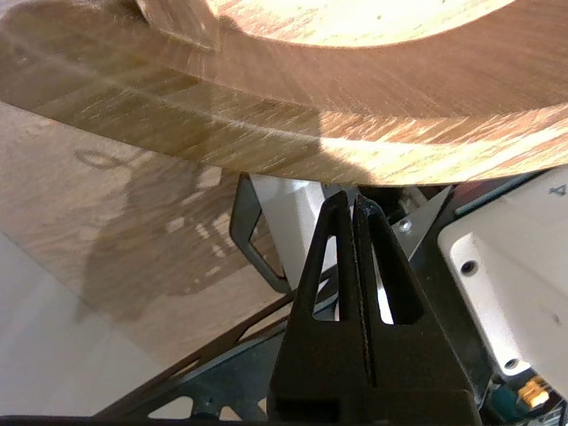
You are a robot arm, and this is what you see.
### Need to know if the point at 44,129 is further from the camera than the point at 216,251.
no

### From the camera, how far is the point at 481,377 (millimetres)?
294 mm

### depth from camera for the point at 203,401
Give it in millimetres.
279 mm

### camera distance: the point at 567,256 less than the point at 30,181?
yes

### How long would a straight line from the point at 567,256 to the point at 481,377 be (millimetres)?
166 mm

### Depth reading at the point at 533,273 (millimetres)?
180 mm

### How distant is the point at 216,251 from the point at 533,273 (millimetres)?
767 mm

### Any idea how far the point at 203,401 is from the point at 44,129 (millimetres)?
654 mm

